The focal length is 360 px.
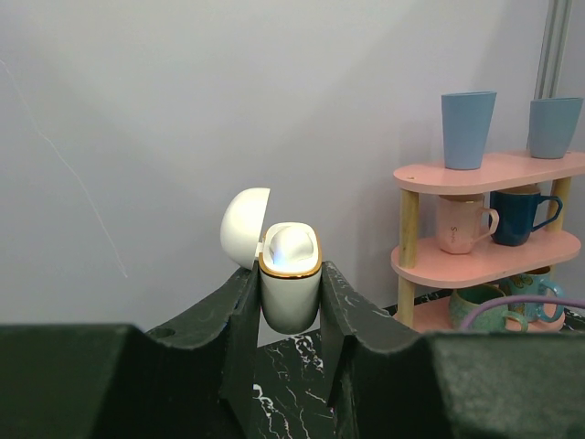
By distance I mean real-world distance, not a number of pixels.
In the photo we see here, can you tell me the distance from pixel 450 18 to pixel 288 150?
42.4 cm

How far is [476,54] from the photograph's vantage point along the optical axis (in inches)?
29.60

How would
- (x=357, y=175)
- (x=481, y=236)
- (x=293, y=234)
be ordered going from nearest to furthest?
(x=293, y=234)
(x=481, y=236)
(x=357, y=175)

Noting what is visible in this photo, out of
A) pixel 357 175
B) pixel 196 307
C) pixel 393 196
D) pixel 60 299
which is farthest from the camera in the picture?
pixel 393 196

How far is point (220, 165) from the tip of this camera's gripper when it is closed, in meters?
0.504

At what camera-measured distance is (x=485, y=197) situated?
745mm

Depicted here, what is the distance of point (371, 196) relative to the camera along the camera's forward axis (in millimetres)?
761

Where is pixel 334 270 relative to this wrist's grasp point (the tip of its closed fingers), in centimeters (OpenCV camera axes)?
(1.7, -0.2, -1.9)

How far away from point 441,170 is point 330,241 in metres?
0.259

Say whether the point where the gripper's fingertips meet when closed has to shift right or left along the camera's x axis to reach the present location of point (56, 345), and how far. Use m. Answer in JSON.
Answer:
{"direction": "left", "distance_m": 0.020}

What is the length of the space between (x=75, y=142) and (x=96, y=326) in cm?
59.9

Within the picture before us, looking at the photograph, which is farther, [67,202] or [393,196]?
[393,196]

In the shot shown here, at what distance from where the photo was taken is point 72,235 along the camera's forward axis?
56.8 centimetres

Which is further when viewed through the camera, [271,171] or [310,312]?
[271,171]

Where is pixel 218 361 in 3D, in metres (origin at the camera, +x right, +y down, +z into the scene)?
(-0.013, 0.024, 0.061)

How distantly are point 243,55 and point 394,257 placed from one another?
454 millimetres

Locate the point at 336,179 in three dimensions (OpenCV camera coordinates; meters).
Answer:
(0.086, -0.087, 0.717)

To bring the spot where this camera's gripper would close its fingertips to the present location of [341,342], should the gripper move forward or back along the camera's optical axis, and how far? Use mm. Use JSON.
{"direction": "back", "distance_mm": 75}

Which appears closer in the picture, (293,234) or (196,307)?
(196,307)

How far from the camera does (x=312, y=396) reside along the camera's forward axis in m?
0.637

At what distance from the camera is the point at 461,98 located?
58.3 cm

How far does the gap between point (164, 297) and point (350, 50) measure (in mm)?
568

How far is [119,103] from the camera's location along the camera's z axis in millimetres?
536

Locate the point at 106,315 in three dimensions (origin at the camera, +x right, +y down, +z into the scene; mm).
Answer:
(-333, 166, 629)

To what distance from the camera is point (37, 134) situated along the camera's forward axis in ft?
1.674

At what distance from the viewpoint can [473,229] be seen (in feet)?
2.140

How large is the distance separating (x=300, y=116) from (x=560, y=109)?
1.514ft
